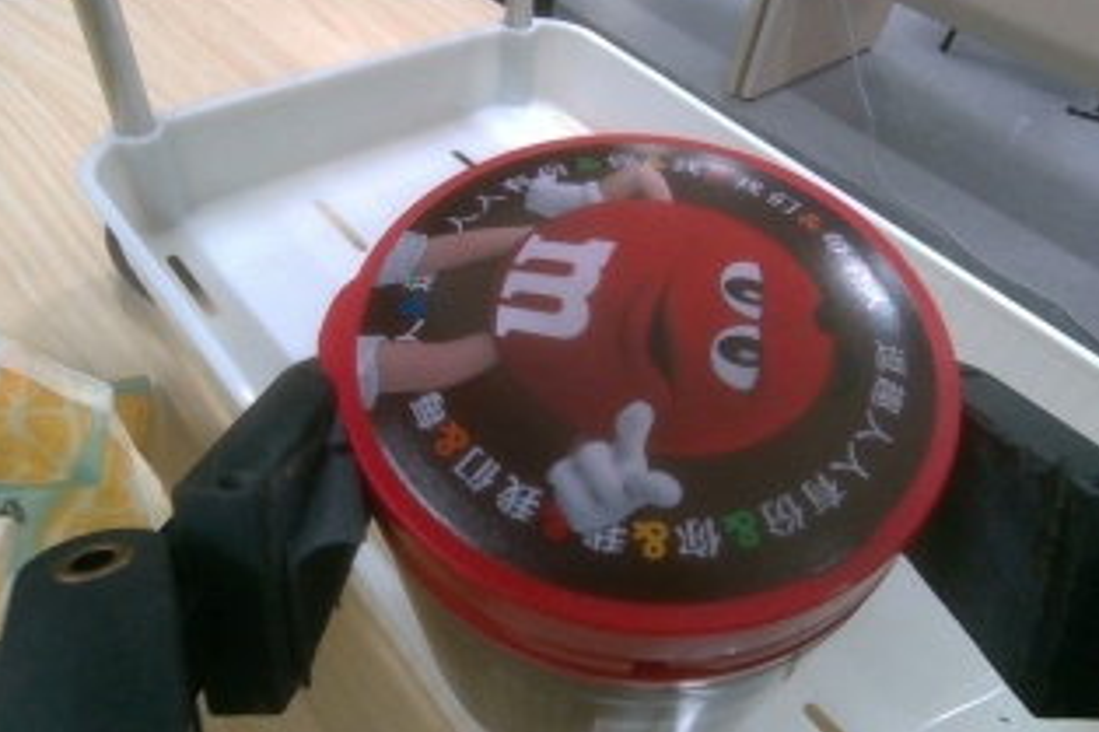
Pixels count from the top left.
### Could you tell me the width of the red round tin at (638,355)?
2.5 inches

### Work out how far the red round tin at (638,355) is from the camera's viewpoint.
3.2 inches

